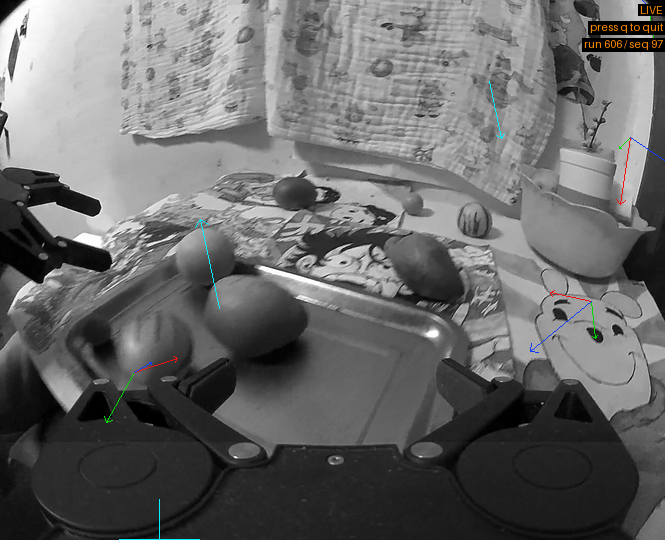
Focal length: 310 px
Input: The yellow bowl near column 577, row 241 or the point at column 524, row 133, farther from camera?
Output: It's the point at column 524, row 133.
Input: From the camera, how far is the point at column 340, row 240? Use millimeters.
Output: Maybe 372 millimetres.
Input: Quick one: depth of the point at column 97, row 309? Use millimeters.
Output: It's 226 millimetres away.
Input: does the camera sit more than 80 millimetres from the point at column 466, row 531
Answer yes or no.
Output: No
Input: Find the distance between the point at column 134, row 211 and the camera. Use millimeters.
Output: The depth is 814 millimetres.
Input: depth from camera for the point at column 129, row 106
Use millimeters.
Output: It's 588 millimetres away.
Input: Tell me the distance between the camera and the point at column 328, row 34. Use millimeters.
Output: It's roughly 378 millimetres from the lens.
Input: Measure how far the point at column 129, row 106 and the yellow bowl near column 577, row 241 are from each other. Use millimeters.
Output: The distance is about 985 millimetres.
